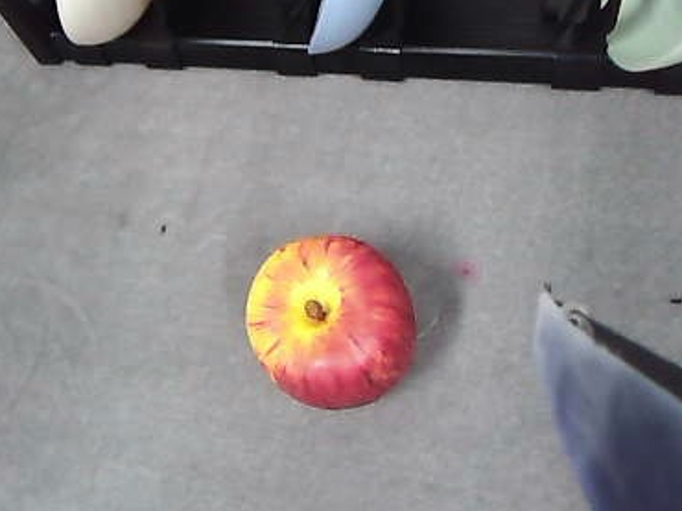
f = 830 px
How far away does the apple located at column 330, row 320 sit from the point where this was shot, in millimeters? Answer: About 337 mm.
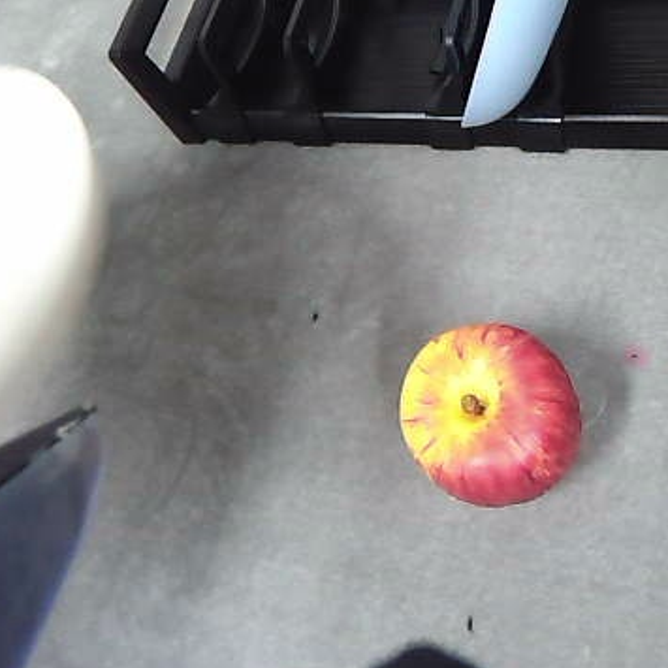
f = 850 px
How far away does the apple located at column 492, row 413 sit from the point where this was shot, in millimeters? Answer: About 323 mm.
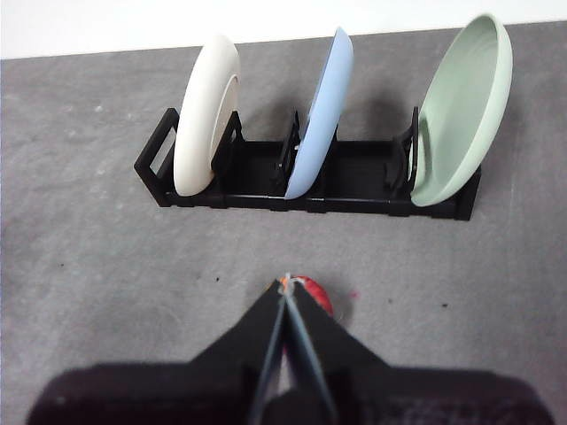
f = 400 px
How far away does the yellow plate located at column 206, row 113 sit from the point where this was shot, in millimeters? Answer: About 410 mm.
